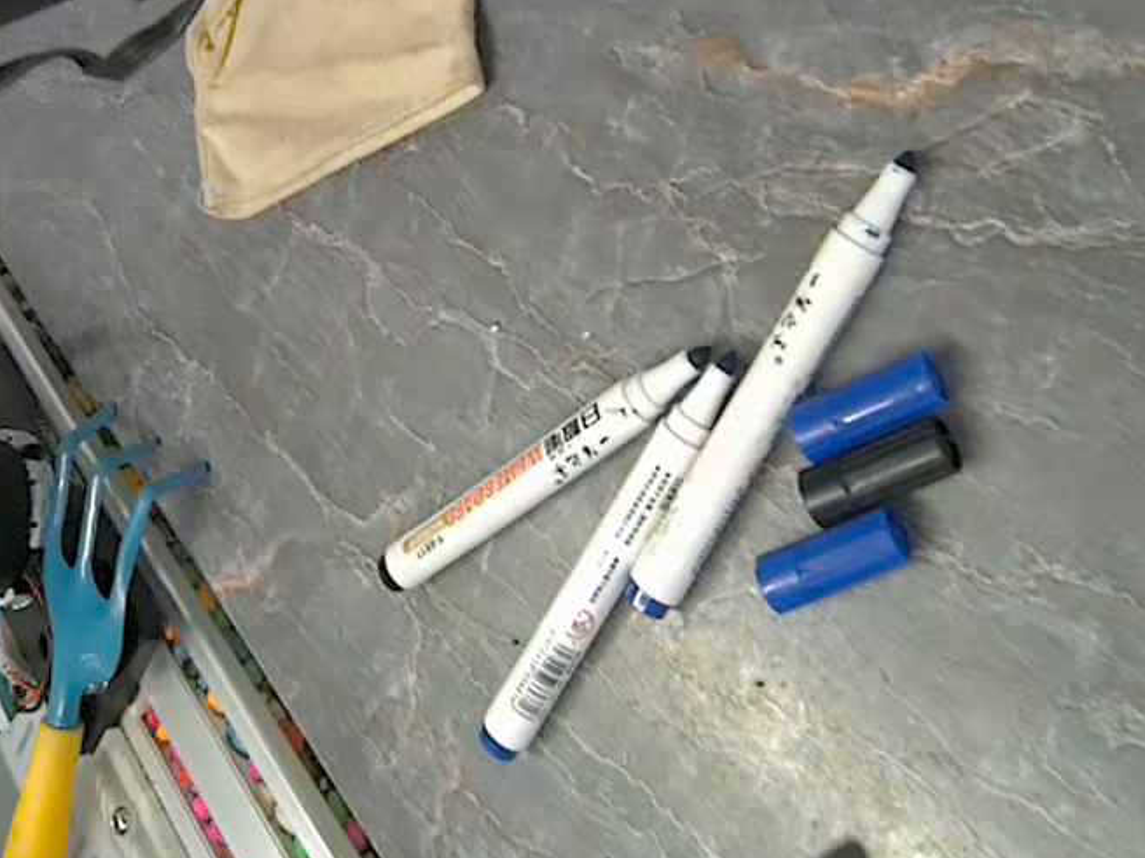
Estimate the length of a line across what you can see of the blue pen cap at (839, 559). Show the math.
Physical size ≈ 3.5 cm
Edge pixels: (759, 591), (905, 533)
Size in the image = √((905 - 759)² + (591 - 533)²) = 157 px
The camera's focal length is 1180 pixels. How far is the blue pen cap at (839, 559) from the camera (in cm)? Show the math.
Distance from the camera = focal length · physical size / size in the image = 1180 · 3.5 / 157 = 26.3 cm
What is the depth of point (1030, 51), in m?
0.262
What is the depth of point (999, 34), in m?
0.268
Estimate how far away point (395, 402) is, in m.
0.379
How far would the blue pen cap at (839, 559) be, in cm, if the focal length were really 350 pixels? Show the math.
Distance from the camera = focal length · physical size / size in the image = 350 · 3.5 / 157 = 7.8 cm
